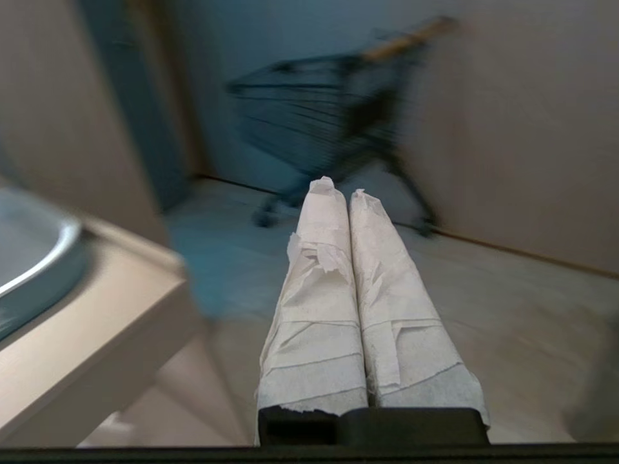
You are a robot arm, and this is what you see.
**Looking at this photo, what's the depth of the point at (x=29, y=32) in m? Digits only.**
0.95

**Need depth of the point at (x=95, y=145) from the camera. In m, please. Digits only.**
1.10

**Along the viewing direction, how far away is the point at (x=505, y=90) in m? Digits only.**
1.43

